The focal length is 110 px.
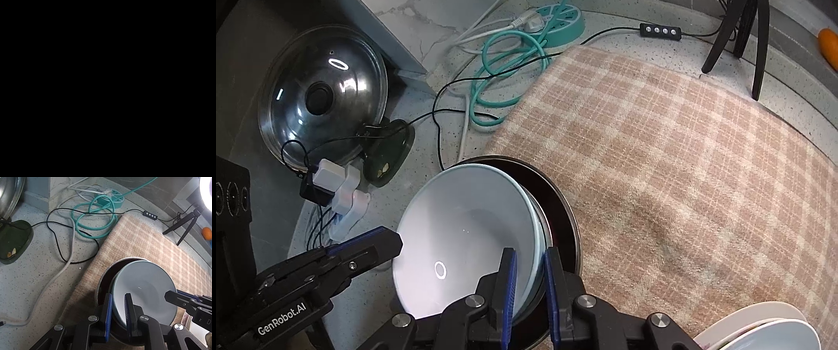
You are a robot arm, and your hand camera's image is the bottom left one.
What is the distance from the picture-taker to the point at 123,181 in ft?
1.316

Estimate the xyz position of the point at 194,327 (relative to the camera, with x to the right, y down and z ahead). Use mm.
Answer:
(260, 192, 215)

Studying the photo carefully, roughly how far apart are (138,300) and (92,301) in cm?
8.8

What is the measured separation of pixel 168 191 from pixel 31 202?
1.714ft

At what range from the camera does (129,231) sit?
1.020ft

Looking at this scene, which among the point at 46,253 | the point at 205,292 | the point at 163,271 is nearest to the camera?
the point at 163,271

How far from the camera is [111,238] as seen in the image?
267 mm

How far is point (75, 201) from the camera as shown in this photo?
35.5cm

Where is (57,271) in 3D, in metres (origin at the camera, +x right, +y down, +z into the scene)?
(-0.110, 0.017, 0.238)

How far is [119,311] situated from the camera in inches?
5.11

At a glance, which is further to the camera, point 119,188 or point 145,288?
point 119,188

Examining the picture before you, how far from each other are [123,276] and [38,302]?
0.182 metres

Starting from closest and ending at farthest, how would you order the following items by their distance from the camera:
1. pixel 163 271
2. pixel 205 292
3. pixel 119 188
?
pixel 163 271 < pixel 205 292 < pixel 119 188

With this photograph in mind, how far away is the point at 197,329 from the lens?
0.705 feet

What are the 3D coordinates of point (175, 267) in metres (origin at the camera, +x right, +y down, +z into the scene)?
(0.217, 0.010, 0.308)

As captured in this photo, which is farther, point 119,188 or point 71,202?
point 119,188

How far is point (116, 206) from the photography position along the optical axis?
38.4 centimetres

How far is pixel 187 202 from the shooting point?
415 millimetres

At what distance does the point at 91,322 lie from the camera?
75 mm

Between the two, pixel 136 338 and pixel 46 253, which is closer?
pixel 136 338

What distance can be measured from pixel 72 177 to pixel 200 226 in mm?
686

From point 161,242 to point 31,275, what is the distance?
1.277 feet

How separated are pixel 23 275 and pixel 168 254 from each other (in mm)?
413
